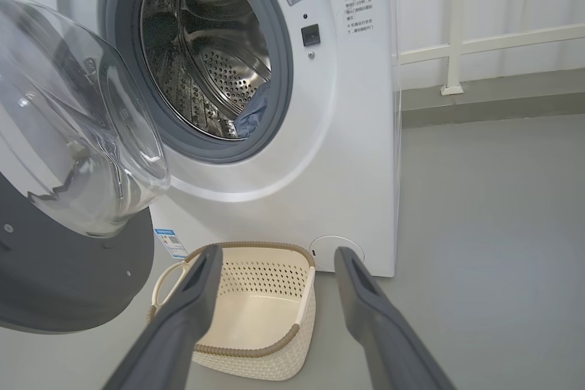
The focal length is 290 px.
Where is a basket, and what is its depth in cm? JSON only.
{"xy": [263, 318], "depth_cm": 56.3}
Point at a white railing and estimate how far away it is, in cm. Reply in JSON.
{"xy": [535, 35], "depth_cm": 84.3}
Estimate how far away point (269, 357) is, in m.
0.368
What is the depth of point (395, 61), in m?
0.353
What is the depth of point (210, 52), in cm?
69.7
